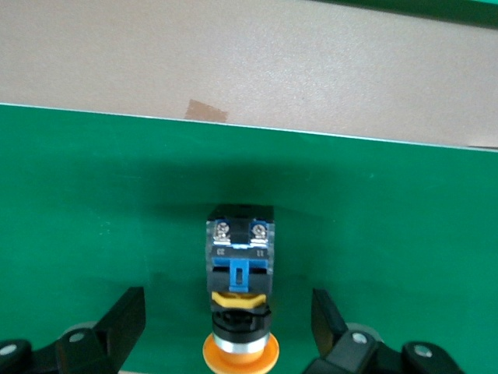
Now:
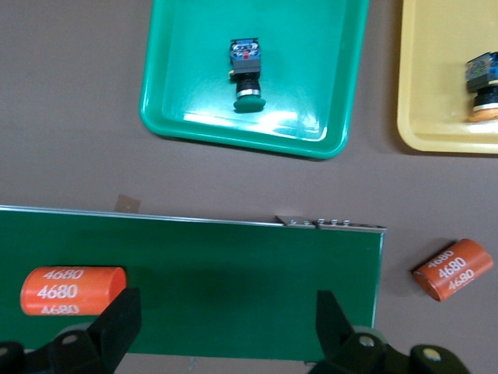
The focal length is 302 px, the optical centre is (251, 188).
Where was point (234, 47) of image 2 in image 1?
out of view
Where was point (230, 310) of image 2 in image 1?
[421, 320]
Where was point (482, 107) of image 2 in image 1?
out of view
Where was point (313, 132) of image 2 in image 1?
out of view
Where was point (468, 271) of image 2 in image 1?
out of view
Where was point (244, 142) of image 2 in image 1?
out of view
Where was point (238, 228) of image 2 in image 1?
[462, 157]
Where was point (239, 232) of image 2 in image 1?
[462, 165]
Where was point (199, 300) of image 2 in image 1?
[362, 298]
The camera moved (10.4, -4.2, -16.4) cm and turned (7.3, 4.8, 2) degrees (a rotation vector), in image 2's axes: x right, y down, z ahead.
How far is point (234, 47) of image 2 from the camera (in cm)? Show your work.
Match in image 1: out of view, so can't triangulate
Depth ≈ 34.9 cm
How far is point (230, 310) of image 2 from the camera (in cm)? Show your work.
Match in image 1: (421, 320)
Lens distortion: small
With the camera's turn undone = (421, 320) rotated by (-7.3, -4.8, -2) degrees = (404, 356)
Parallax in x = 404 - 230 = 174 px
Pixels from centre = 404 - 251 = 153 px
Depth = (focal length × move right - pixels from centre × move ahead) / parallax = (302 × 10.4 - 153 × (-16.4)) / 174 = (3140.8 - (-2509.2)) / 174 = 5650 / 174 = 32.5 cm
